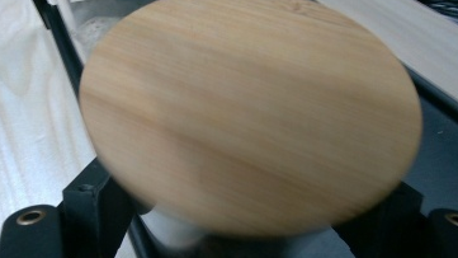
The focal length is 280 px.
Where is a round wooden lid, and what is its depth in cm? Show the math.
Position in the image: (250, 106)
Endpoints: (83, 112), (419, 112)
Apparent span = 419 - 83 = 336 px
Real span ≈ 5.4 cm
Depth = focal length * real span / apparent span = 280 * 5.4 / 336 = 4.5 cm
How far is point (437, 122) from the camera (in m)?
0.17
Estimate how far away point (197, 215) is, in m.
0.04
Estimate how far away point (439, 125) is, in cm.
16.6
